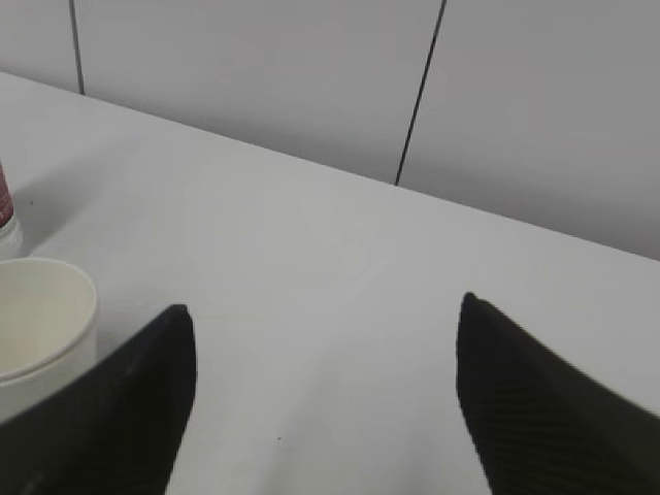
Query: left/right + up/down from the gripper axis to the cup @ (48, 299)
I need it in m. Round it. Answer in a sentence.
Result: Go 0.14m left and 0.07m down.
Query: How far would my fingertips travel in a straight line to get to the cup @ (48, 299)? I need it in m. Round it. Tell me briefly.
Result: About 0.20m straight-line.
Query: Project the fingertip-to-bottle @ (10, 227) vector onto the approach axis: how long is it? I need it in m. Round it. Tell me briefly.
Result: 0.23m along the approach axis.
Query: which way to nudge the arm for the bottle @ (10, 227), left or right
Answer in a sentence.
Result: I'm going with left.
